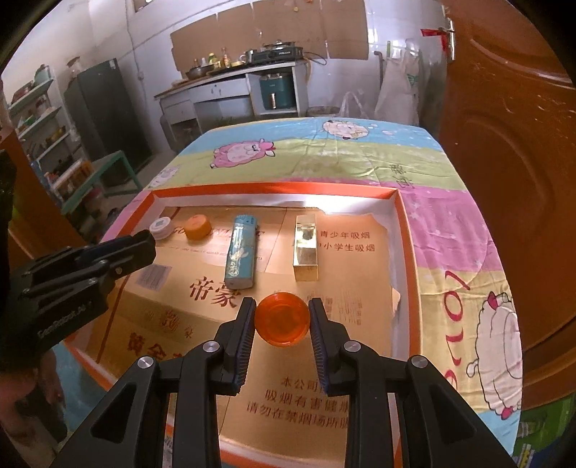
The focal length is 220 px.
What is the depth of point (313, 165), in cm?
29.0
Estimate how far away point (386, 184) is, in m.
0.247
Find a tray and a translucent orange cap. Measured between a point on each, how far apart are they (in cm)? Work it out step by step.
Tray: at (403, 223), depth ≈ 16.5 cm
Translucent orange cap: at (283, 318), depth ≈ 11.6 cm
Gap in the image plane ≈ 11.5 cm
Depth gap = 16.5 - 11.6 = 4.9 cm
Distance = sqrt(gap in the image plane^2 + depth gap^2) = sqrt(11.5^2 + 4.9^2) = 12.5 cm
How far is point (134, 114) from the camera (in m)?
1.843
